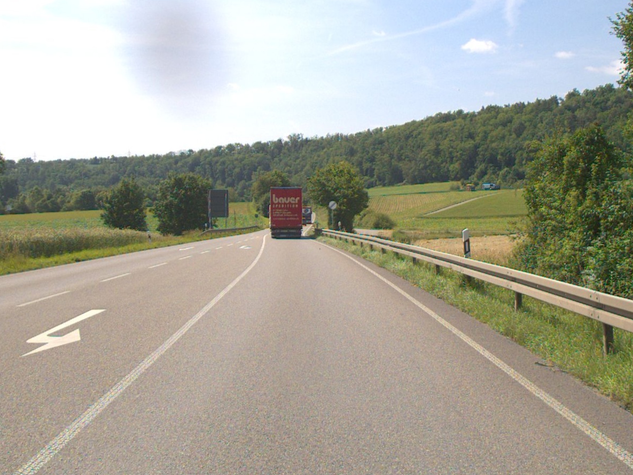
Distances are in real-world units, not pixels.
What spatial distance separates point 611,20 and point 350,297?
50.4 ft

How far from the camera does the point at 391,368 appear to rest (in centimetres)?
894

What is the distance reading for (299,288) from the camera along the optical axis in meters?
18.9

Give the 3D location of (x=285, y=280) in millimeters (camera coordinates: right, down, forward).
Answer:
(-767, 1019, 21530)

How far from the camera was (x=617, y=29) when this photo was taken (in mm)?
27086

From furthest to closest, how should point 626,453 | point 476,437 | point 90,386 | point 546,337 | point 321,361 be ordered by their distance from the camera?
point 546,337 → point 321,361 → point 90,386 → point 476,437 → point 626,453

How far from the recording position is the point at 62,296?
58.0 ft

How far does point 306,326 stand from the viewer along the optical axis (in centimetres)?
1254

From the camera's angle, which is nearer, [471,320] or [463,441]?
[463,441]

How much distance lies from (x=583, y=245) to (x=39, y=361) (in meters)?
15.9

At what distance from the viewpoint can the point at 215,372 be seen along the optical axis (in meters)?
8.77

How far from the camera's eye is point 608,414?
22.7 ft

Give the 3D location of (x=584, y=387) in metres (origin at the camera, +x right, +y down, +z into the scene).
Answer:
(2.50, 1.33, 8.04)

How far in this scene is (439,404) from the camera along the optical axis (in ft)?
24.0

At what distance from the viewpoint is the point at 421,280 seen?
805 inches

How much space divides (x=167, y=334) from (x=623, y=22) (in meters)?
20.4

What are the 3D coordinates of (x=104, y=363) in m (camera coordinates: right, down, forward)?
(-2.26, 1.27, 9.23)

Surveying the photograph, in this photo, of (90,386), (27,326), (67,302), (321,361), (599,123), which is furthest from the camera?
(599,123)

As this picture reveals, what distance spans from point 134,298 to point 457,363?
874cm

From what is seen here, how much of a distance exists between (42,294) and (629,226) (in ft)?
44.1

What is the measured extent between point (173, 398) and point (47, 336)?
4.59 metres

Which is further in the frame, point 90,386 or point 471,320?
point 471,320
